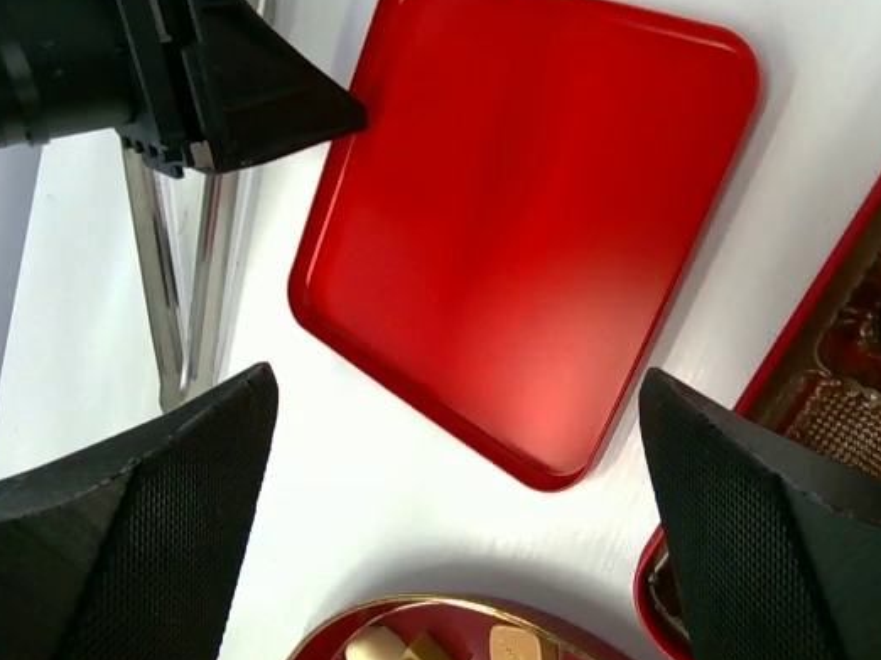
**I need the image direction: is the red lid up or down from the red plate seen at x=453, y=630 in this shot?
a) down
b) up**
b

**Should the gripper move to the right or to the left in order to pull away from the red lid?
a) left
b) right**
a

